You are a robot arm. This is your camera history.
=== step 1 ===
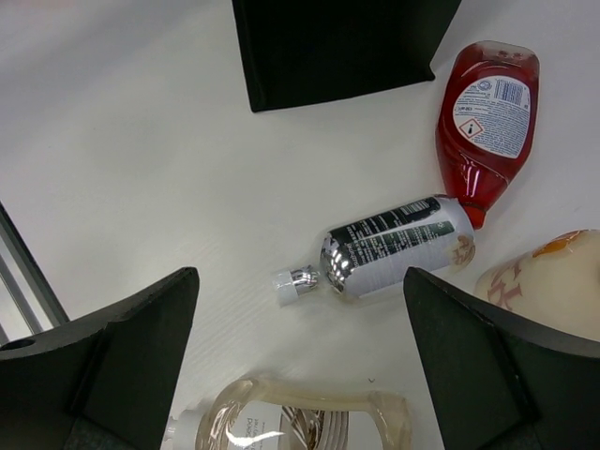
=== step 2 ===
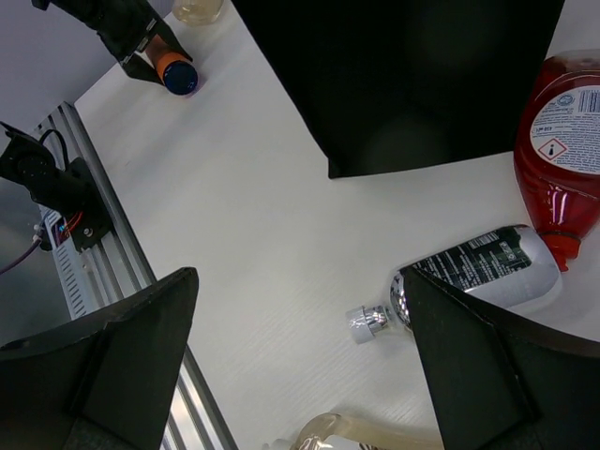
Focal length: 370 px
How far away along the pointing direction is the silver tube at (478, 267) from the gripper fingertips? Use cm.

7.8 centimeters

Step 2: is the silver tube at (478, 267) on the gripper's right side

yes

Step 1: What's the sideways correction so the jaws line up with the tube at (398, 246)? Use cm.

7.8 centimeters to the right

